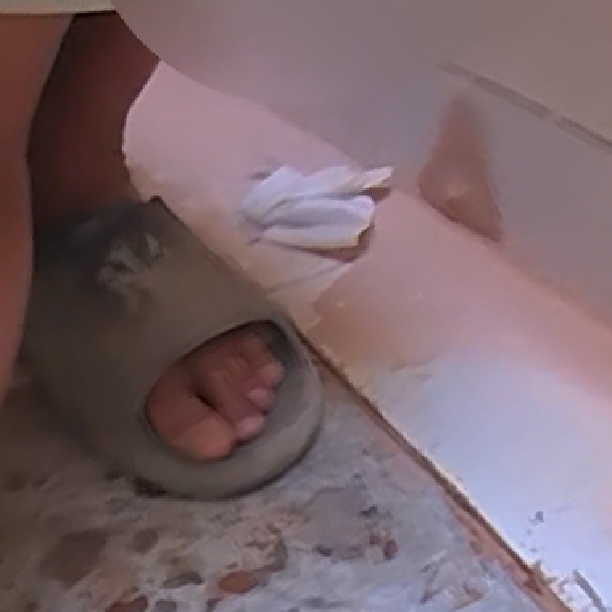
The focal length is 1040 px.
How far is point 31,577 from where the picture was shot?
47.1 cm

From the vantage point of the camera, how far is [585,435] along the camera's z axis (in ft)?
1.755

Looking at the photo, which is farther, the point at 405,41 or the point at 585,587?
the point at 405,41

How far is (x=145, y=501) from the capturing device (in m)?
0.503

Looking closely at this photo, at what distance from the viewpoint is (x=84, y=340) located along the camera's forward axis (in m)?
0.527

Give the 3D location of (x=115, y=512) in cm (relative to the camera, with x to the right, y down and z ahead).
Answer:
(-9.4, 10.1, 49.8)

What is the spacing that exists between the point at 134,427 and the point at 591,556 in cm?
22.4

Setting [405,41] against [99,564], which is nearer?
[99,564]

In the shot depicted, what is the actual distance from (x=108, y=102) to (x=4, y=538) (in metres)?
0.226

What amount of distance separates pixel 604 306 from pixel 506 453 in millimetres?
129

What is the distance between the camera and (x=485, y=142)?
0.643 metres

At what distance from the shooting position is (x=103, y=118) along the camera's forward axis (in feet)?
1.768

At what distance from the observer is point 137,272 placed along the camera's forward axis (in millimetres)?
531

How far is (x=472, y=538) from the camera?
0.486 m

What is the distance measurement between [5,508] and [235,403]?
0.417 feet

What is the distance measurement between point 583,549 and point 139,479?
214 mm

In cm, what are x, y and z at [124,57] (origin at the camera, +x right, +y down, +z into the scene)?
(-9.1, -12.4, 52.7)

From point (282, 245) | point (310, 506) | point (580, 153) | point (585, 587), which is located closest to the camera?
point (585, 587)

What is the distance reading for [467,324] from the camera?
0.603m

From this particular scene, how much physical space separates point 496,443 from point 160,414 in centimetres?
17.0

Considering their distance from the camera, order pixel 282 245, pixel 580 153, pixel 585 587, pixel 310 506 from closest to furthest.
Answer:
pixel 585 587 < pixel 310 506 < pixel 580 153 < pixel 282 245

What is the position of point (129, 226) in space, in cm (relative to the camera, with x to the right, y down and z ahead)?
(-9.2, -4.1, 54.1)

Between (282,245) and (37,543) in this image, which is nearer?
(37,543)
